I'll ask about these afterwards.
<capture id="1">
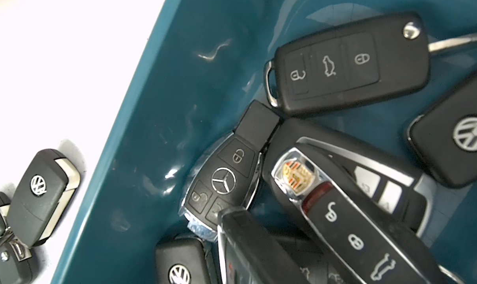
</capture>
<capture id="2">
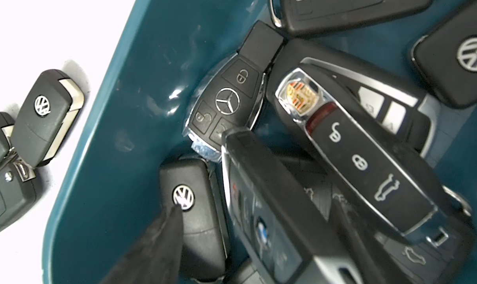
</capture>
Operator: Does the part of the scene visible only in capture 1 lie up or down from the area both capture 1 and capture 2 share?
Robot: Up
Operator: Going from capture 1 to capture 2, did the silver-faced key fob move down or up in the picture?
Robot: Up
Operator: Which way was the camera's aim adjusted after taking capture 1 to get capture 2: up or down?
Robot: Down
